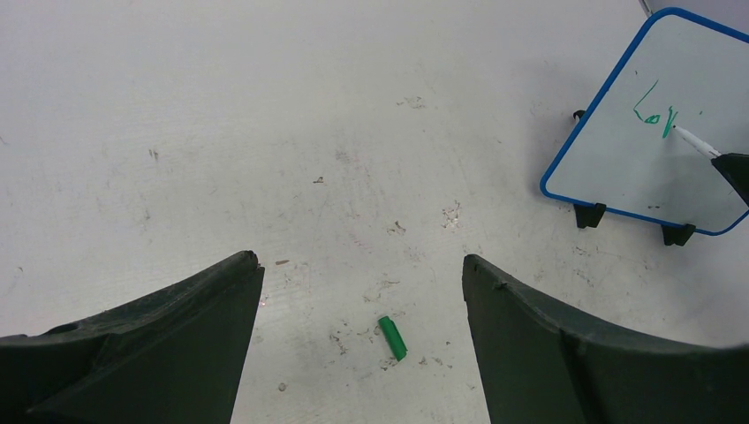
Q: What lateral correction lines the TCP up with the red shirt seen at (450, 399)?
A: I don't see a red shirt.
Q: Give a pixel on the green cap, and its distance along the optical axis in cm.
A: (393, 337), 36.3 cm
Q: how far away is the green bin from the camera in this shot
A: There isn't a green bin in this view.
